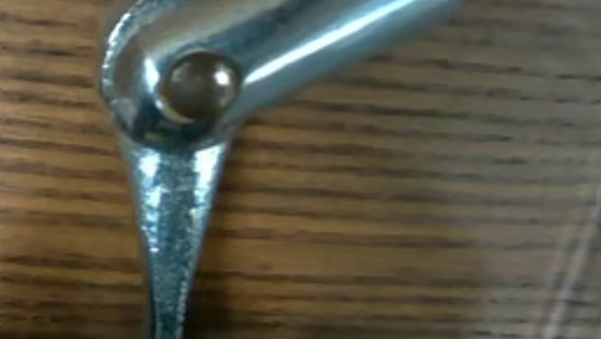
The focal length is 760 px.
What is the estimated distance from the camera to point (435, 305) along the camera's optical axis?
0.356 ft

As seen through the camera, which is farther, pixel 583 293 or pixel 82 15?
pixel 583 293

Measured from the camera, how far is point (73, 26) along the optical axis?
80 millimetres

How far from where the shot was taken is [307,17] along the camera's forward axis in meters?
0.073

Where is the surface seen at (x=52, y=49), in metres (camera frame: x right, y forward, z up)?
(-0.028, 0.080, 0.013)

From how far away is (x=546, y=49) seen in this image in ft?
0.318

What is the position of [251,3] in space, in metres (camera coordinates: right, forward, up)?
(-0.005, 0.072, 0.016)

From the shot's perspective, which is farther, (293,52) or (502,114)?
(502,114)

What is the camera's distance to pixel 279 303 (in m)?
0.102

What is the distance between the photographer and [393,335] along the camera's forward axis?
0.109 m

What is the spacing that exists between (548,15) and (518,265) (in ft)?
0.112

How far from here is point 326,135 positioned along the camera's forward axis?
0.307 ft

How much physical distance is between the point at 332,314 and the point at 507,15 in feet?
0.144

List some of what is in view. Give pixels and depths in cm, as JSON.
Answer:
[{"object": "swivel-head socket wrench", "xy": [302, 3], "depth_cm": 7.3}]

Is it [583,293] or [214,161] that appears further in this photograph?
[583,293]

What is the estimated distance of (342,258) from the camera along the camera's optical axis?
101 mm
